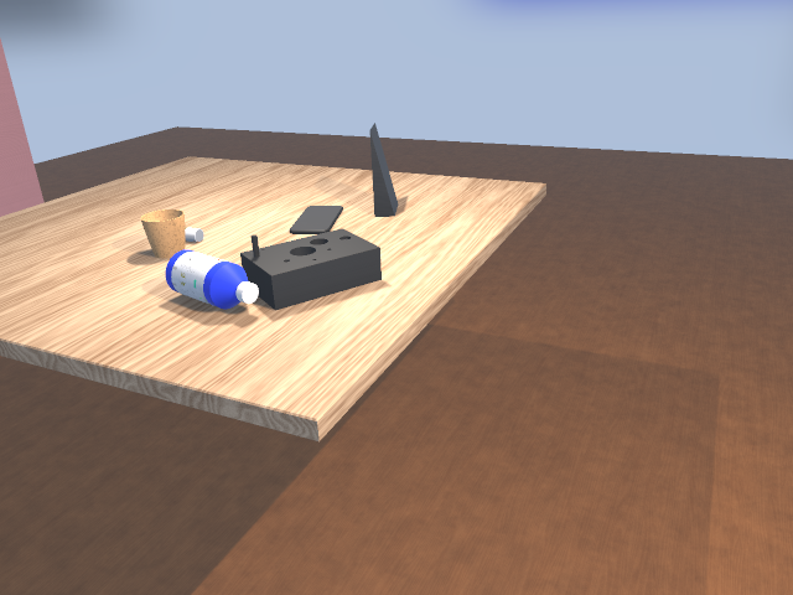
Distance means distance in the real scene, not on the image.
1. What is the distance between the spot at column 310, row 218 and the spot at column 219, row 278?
42.0cm
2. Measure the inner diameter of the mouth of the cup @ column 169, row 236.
7.0cm
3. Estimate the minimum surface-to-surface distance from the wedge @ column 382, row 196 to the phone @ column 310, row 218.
7.2cm
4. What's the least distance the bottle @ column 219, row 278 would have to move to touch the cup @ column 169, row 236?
14.9cm
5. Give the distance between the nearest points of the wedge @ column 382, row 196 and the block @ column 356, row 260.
23.5cm
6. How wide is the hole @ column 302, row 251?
4.1cm
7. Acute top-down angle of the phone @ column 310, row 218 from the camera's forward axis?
8°
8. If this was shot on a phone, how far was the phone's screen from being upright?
24°
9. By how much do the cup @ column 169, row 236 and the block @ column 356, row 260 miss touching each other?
19.7cm
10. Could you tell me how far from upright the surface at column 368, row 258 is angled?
1°
